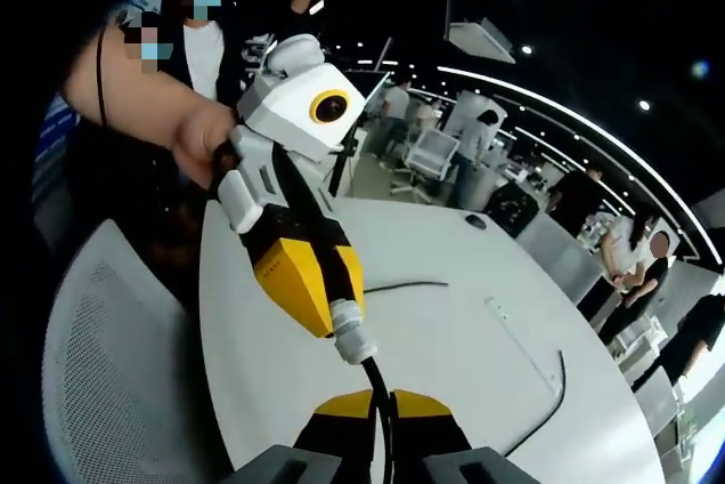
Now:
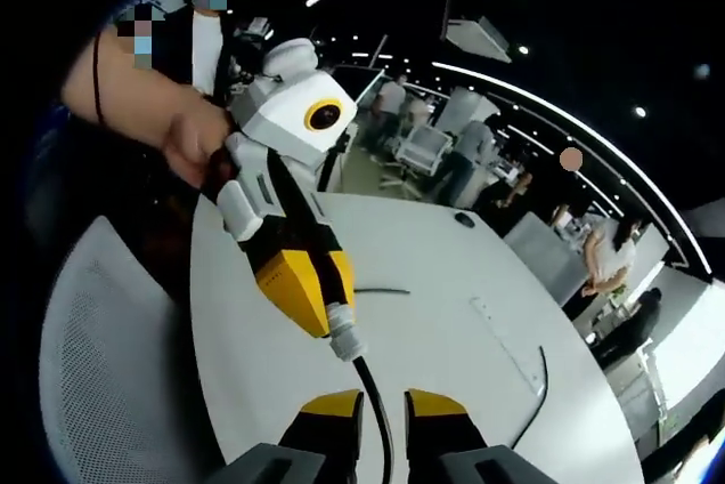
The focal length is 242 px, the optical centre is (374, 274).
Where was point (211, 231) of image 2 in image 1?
[221, 239]
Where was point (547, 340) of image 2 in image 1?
[564, 340]
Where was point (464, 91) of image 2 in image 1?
[470, 95]
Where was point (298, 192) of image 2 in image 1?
[303, 185]
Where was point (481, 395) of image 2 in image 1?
[498, 397]
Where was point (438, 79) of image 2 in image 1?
[444, 83]
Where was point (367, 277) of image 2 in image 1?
[378, 277]
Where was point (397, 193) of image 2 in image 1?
[408, 198]
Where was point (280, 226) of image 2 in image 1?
[282, 215]
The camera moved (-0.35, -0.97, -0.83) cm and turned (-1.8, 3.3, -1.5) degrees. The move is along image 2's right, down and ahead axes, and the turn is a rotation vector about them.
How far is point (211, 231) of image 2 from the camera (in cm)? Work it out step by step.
In image 1: (221, 239)
Lens distortion: too large to triangulate
Depth ≈ 38.1 cm
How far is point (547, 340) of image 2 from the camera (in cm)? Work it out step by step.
In image 1: (564, 340)
Lens distortion: too large to triangulate
Depth ≈ 59.9 cm
